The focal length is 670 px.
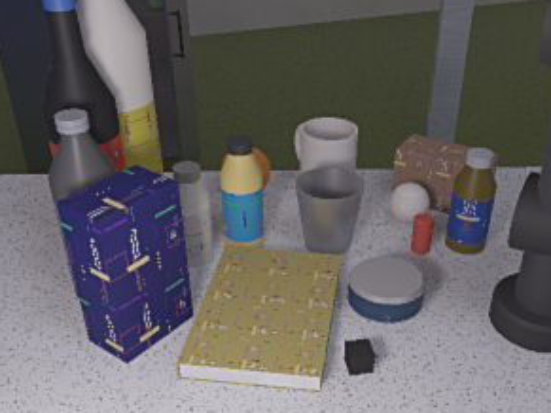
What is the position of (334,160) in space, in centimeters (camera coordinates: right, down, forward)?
(7.9, -6.0, 89.3)

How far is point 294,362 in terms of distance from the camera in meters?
0.630

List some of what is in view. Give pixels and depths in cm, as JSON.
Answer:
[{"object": "can", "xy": [387, 290], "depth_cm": 70.0}, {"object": "bottle", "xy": [195, 213], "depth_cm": 76.9}]

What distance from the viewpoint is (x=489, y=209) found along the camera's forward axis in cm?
79.0

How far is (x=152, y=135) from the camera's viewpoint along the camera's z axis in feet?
2.791

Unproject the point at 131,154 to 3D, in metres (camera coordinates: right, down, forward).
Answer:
(-0.172, -0.061, 0.838)

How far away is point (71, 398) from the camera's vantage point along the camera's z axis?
0.627 meters

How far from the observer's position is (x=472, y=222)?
31.22 inches

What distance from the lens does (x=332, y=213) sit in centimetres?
77.7

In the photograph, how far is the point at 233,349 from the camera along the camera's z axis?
0.649 m

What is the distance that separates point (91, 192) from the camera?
62.6 cm
